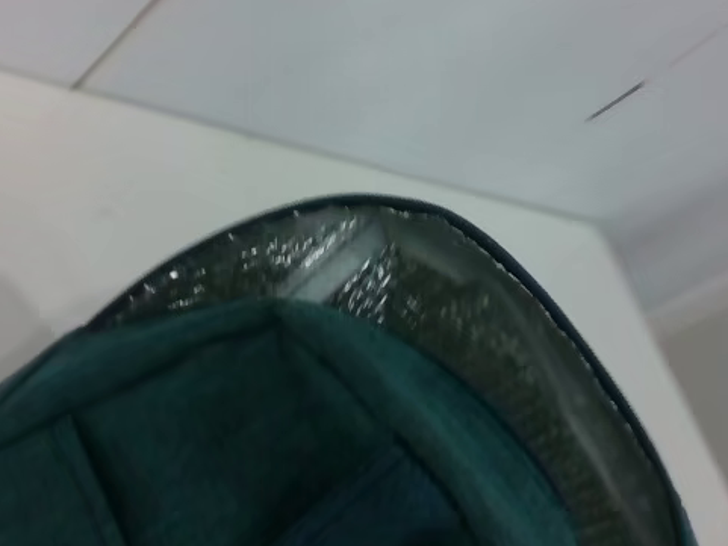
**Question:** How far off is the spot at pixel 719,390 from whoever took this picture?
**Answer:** 60.7 inches

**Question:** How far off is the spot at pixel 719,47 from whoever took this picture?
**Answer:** 25.7 inches

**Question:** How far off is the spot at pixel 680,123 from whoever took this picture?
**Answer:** 29.9 inches

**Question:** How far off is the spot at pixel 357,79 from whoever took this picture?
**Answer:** 20.8 inches

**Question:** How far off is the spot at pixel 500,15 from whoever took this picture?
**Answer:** 20.4 inches

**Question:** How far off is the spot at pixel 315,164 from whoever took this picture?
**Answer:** 23.1 inches

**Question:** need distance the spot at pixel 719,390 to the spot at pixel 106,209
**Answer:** 52.7 inches

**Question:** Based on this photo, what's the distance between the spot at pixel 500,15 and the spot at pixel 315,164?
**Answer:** 5.7 inches

